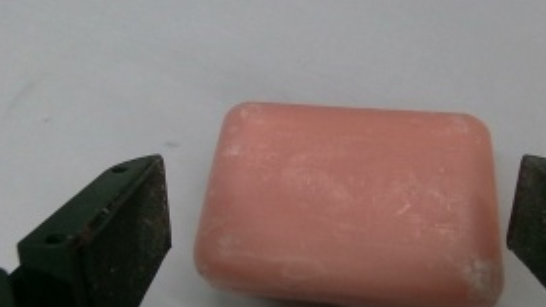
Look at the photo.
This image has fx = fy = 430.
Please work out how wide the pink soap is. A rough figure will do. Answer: About 7 cm.
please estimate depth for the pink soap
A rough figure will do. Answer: Around 11 cm.
